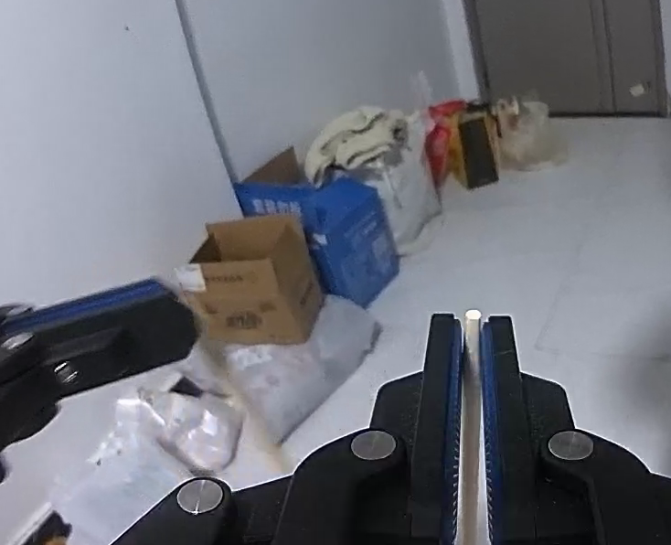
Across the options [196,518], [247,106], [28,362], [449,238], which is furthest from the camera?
[449,238]

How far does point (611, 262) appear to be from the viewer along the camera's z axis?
52.78 inches

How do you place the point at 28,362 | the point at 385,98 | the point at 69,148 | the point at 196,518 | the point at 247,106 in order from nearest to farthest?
the point at 196,518, the point at 28,362, the point at 69,148, the point at 247,106, the point at 385,98

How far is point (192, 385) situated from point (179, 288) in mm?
226

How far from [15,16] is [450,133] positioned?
1.415 m

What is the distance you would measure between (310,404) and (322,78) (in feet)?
3.263

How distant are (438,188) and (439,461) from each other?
1883mm

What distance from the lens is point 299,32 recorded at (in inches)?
61.22

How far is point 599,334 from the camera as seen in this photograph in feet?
3.790

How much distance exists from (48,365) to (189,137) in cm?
126.4

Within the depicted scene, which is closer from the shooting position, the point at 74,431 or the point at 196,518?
the point at 196,518

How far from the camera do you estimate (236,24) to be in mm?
1357

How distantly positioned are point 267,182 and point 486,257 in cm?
64.1

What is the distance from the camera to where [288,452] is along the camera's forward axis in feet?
3.769

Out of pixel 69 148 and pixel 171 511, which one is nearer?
pixel 171 511

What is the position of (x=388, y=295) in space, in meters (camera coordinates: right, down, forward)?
(0.143, 0.063, 1.517)

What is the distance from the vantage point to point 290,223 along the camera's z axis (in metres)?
1.242

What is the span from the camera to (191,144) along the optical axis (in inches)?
51.60

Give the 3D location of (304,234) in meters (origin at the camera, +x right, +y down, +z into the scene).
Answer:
(-0.074, -0.090, 1.360)

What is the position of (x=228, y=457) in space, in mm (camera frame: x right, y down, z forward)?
(-243, 399, 1161)

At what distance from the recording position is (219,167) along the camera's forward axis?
1.391 meters

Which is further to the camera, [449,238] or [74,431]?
[449,238]

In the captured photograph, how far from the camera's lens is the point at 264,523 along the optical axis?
7.8 cm
